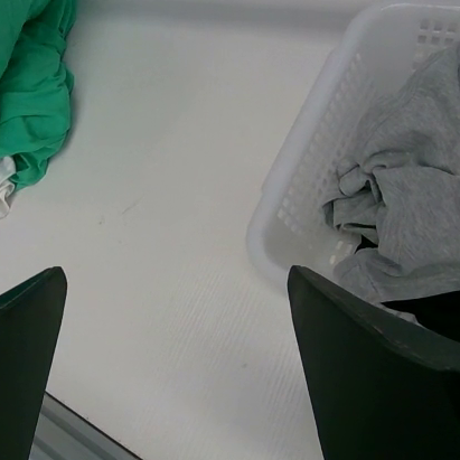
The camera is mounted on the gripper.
Input: If this photo were printed and then turned round through a full circle, which side would the white basket @ <393, 35> be on, left or right?
Output: Right
Input: Which half of the picture would contain the part of the white basket @ <393, 35>, left or right, after a flip that keeps the left and right edges where they are?
Output: Right
